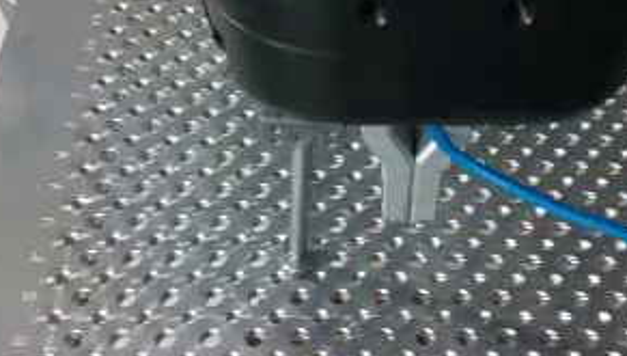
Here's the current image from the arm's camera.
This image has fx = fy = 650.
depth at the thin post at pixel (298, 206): 0.277m
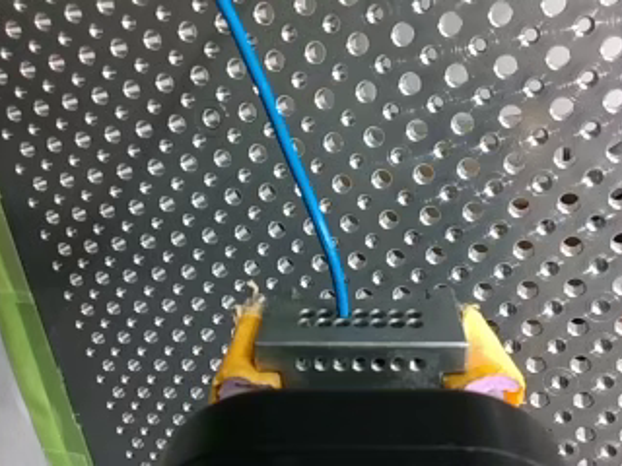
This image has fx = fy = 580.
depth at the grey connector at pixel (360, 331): 0.113m
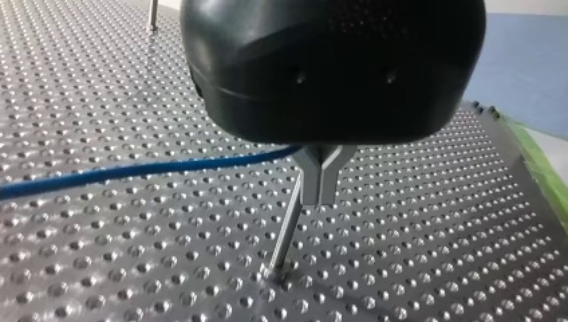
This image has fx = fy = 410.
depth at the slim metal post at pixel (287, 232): 0.232m
